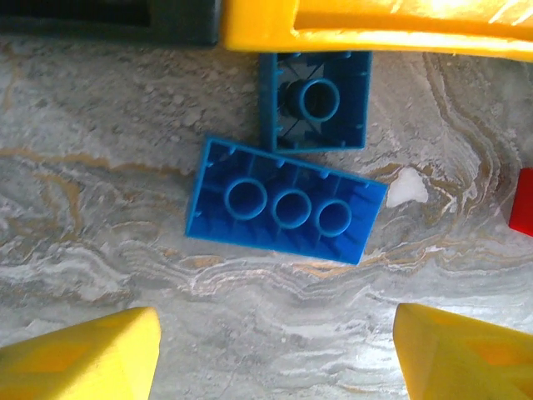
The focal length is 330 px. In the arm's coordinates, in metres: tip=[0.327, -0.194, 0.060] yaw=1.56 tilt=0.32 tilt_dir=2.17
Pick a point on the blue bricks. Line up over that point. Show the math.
Blue bricks: at (283, 204)
Spot straight below the gripper: (246, 257)
Gap right in the picture ~ 0.010 m
Gap up in the picture ~ 0.027 m
Picture right, in the arm's axes = (cos(yaw), sin(yaw)) = (cos(1.56), sin(1.56)) = (0.011, 1.000)
Picture up, in the arm's axes = (-sin(yaw), cos(yaw)) = (-1.000, 0.011)
Move = gap right * picture right + gap up * picture up = 0.010 * (0.011, 1.000) + 0.027 * (-1.000, 0.011) = (-0.027, 0.010) m
Goal = tip + move = (0.327, -0.194) + (-0.027, 0.010) = (0.300, -0.184) m
Distance to move = sqrt((-0.027)**2 + 0.010**2) = 0.029 m
Already lined up (within 0.02 m)? 0.029 >= 0.02, so no
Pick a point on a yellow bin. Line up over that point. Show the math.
Yellow bin: at (375, 25)
Spot straight below the gripper: (246, 257)
Gap right in the picture ~ 0.028 m
Gap up in the picture ~ 0.080 m
Picture right, in the arm's axes = (cos(yaw), sin(yaw)) = (cos(1.56), sin(1.56)) = (0.011, 1.000)
Picture up, in the arm's axes = (-sin(yaw), cos(yaw)) = (-1.000, 0.011)
Move = gap right * picture right + gap up * picture up = 0.028 * (0.011, 1.000) + 0.080 * (-1.000, 0.011) = (-0.080, 0.029) m
Goal = tip + move = (0.327, -0.194) + (-0.080, 0.029) = (0.247, -0.165) m
Distance to move = sqrt((-0.080)**2 + 0.029**2) = 0.085 m
Already lined up (within 0.02 m)? 0.085 >= 0.02, so no
